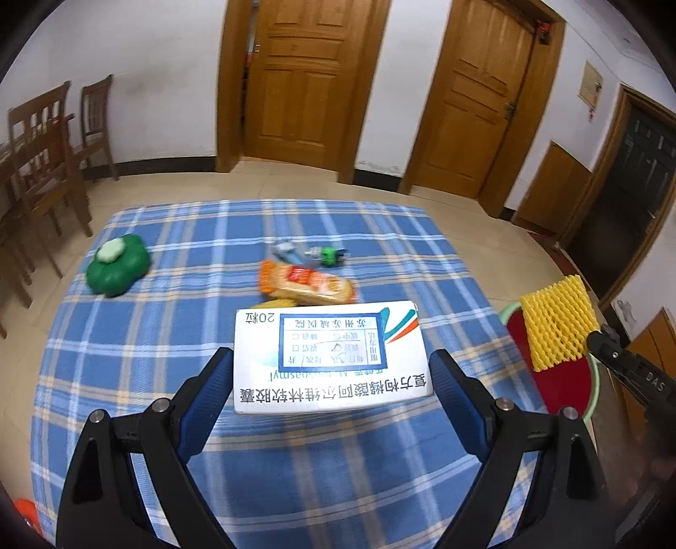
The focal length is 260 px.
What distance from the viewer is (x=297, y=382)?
0.102m

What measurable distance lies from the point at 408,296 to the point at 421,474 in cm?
19.4

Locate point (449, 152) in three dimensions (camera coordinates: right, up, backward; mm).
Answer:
(927, 1028, -1774)

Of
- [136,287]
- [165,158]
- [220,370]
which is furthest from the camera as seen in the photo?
[165,158]

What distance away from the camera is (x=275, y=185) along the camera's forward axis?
1599mm

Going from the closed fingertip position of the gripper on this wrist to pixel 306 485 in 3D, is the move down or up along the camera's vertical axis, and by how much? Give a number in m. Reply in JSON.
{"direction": "down", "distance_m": 0.114}

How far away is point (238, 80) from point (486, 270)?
2.035m

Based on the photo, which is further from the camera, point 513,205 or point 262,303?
point 513,205

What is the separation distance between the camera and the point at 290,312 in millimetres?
118

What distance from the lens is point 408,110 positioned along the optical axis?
53.69 inches

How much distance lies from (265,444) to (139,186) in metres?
2.054

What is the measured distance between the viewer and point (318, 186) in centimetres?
167.4

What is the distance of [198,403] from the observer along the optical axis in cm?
7.2

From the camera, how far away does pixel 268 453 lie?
0.513 feet

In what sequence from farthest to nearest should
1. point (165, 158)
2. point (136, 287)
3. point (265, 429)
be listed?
point (165, 158)
point (136, 287)
point (265, 429)

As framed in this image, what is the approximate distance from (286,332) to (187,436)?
0.208 ft

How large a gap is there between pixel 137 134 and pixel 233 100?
82.7 cm

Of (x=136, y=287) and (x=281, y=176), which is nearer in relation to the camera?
(x=136, y=287)

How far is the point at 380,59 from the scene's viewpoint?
1.123 metres

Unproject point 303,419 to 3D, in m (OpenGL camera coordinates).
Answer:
(-0.025, -0.109, -0.181)

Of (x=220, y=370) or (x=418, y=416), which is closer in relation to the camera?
(x=220, y=370)

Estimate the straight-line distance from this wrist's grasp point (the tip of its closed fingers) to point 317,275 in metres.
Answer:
0.137

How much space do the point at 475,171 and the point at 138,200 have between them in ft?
8.657

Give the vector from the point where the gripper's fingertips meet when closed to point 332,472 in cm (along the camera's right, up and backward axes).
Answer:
(-0.1, -10.8, -2.2)

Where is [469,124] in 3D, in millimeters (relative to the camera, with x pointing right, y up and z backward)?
(1069, 1229, -1586)

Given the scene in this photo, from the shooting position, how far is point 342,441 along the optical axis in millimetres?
171

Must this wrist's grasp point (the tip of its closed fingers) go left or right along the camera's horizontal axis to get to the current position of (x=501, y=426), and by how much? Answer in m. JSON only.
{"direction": "right", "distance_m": 0.051}
